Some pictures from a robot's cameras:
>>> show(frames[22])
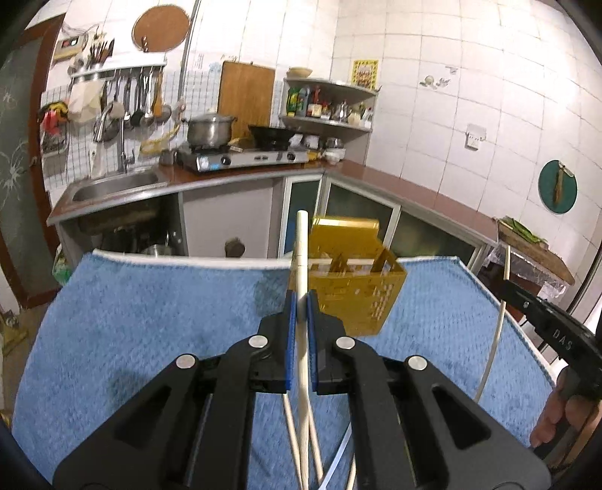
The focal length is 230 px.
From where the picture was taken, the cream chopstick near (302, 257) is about 5.5 inches away.
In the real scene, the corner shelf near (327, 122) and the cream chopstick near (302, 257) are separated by 65.9 inches, point to point.
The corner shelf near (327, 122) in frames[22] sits 61.1 inches from the camera.
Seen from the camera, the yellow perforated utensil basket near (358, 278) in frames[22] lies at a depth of 11.0 inches.
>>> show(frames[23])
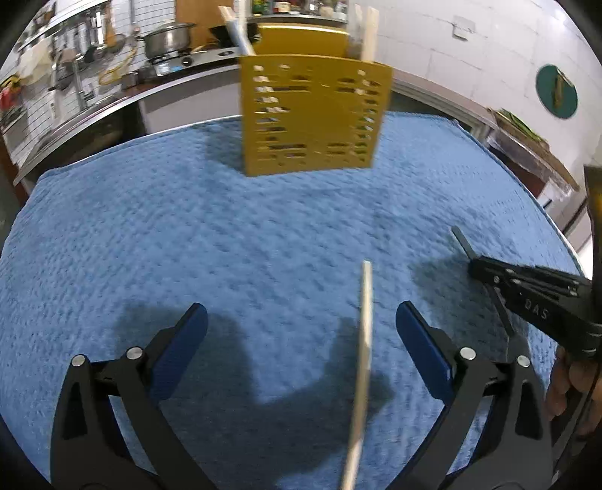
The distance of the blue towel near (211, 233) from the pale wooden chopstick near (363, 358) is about 5.9 inches.
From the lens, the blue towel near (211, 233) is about 7.3 inches away.
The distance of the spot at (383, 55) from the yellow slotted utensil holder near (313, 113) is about 64.2 inches.
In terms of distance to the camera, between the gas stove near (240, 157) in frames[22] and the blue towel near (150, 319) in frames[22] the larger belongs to the gas stove.
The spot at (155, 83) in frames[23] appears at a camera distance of 26.7 inches.
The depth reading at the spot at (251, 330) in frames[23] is 5.5 inches.
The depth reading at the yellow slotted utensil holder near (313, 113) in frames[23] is 7.9 inches.
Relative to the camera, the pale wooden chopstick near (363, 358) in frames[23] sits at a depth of 5.1 inches.
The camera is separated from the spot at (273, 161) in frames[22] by 48.2 inches.
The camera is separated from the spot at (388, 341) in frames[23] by 5.5 inches.
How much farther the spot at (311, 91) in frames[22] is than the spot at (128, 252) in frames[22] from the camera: 20.1 inches.
